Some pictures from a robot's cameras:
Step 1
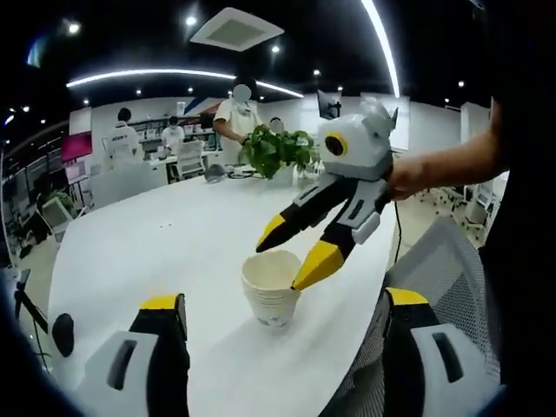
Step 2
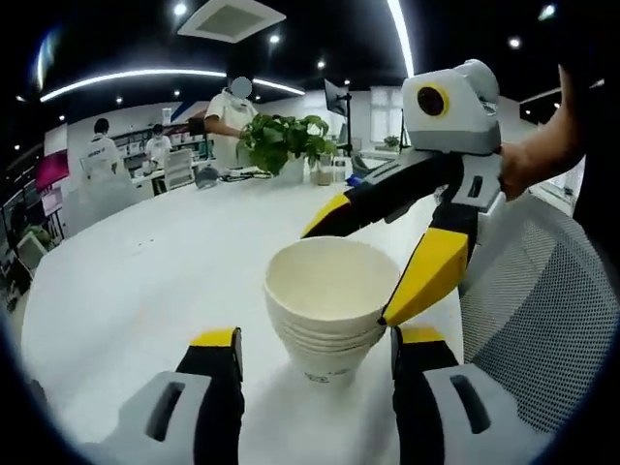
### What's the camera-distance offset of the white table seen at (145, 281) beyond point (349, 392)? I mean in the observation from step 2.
By about 11.8 cm.

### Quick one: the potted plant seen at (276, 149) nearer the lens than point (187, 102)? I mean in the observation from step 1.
yep

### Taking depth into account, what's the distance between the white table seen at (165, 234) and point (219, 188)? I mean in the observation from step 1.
Just about 46.2 cm.

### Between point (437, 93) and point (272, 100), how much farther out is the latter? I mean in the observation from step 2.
I'd say 548.9 cm.

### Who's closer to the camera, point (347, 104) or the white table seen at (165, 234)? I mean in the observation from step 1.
The white table seen at (165, 234) is the nearer one.

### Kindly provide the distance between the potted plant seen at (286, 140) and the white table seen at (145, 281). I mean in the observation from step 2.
61.6 cm

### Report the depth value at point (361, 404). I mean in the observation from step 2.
Its depth is about 11.9 cm.

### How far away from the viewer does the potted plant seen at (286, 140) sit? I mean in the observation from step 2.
67.5 cm.

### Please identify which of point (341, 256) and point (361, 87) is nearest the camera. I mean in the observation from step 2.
Closer: point (341, 256)

